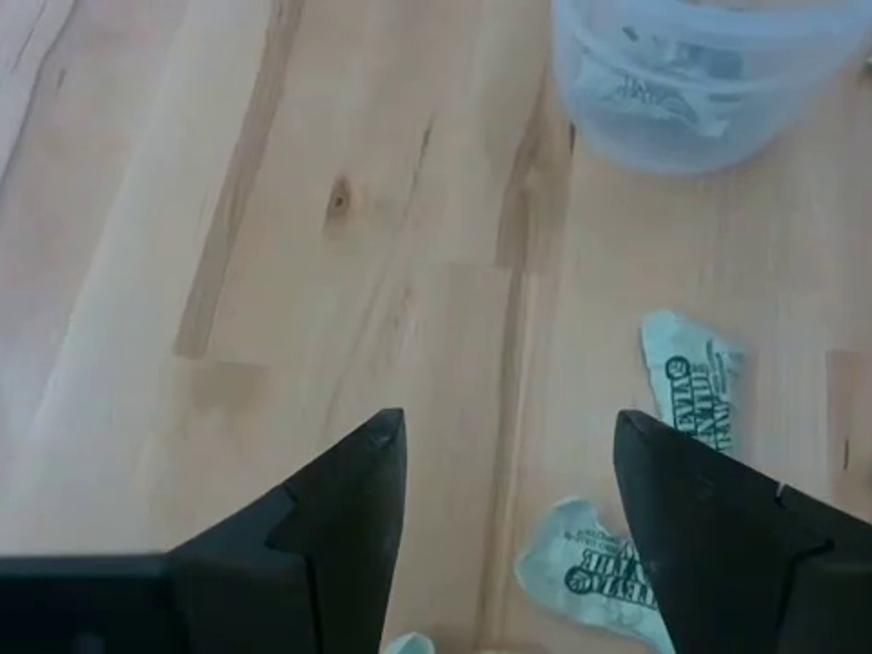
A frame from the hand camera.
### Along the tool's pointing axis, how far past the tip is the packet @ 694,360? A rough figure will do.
About 3 in.

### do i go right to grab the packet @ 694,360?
Yes.

